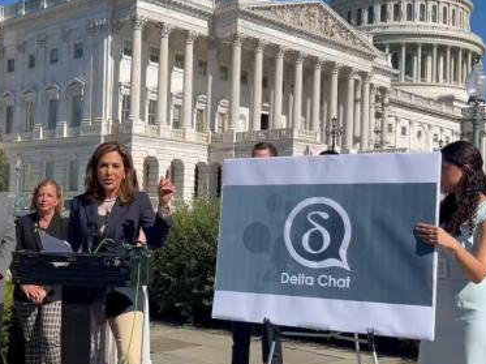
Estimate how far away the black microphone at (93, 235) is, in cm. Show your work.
Edges: (97, 221), (93, 252)
Actual span across the view ≈ 23.2 cm
Apparent span = √((97 − 93)² + (252 − 221)²) = 31 px
Focal length ≈ 750 px
Depth = focal length × actual span / apparent span = 750 × 23.2 / 31 = 561.3 cm
